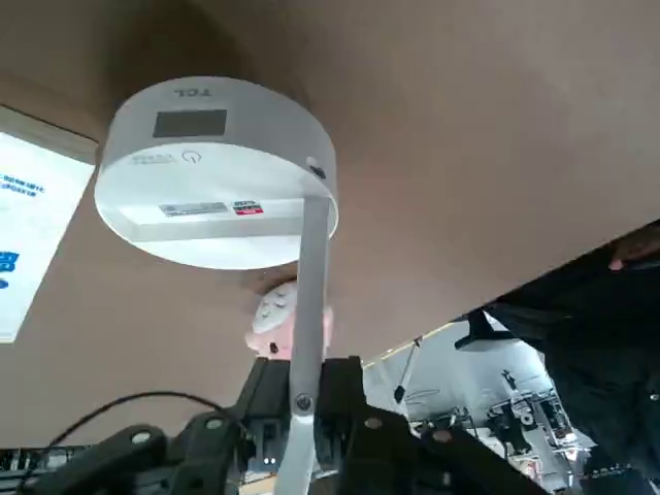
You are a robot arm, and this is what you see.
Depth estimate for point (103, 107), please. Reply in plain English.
Estimated at 21 cm.

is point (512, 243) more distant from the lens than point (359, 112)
yes

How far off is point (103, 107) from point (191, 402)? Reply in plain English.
approx 59 cm

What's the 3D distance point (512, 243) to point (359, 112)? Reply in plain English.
Around 26 cm, point to point.

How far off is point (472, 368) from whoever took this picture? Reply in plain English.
Maybe 381 cm.

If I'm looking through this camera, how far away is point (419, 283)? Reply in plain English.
Depth: 46 cm.

